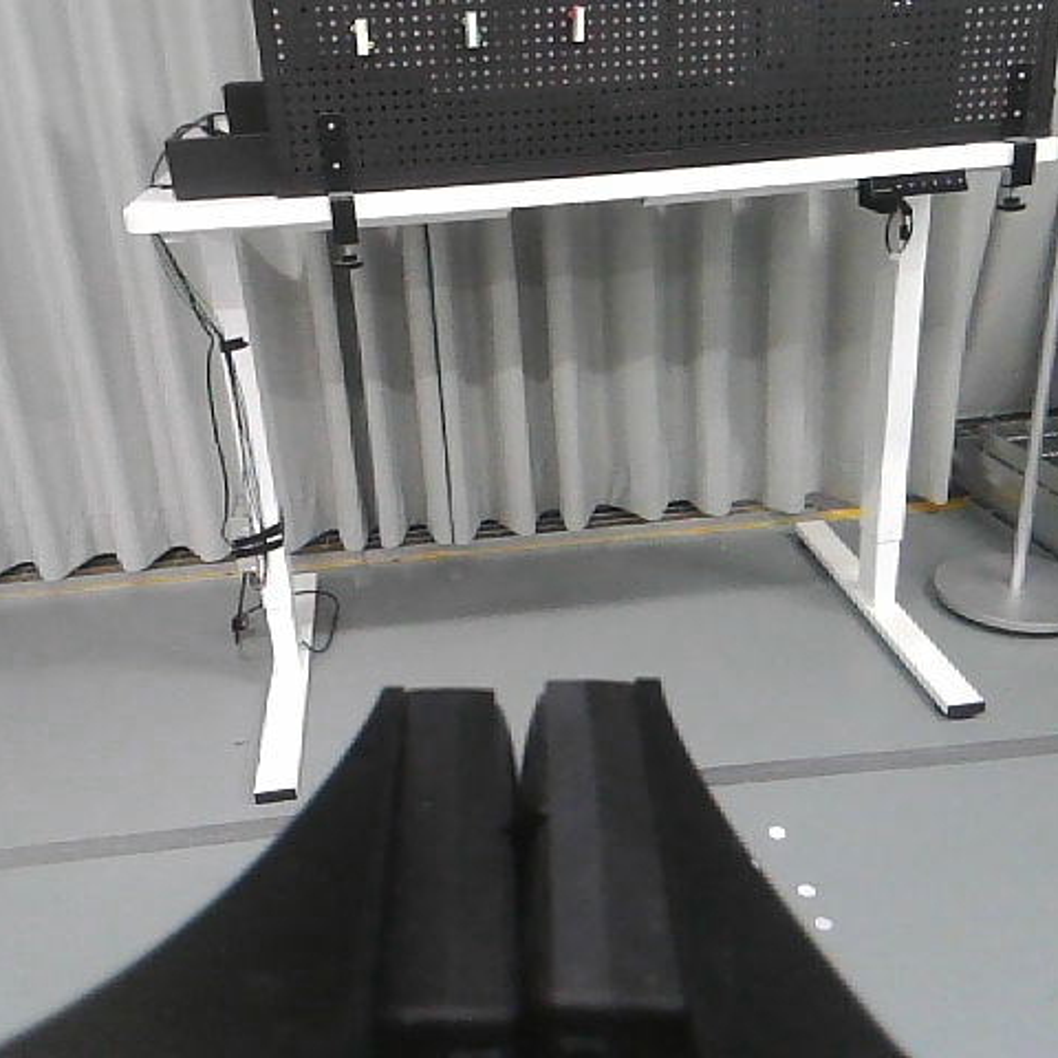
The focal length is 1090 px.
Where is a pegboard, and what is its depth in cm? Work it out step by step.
Pixel: (671, 82)
Edges: (270, 96), (1052, 96)
Span in pixels = 1052 − 270 = 782 px
Real span ≈ 97.1 cm
Depth = focal length × real span ÷ span in pixels = 1090 × 97.1 ÷ 782 = 135.3 cm
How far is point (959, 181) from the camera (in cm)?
138.2
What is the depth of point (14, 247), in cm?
199.1
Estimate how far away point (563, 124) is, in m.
1.318
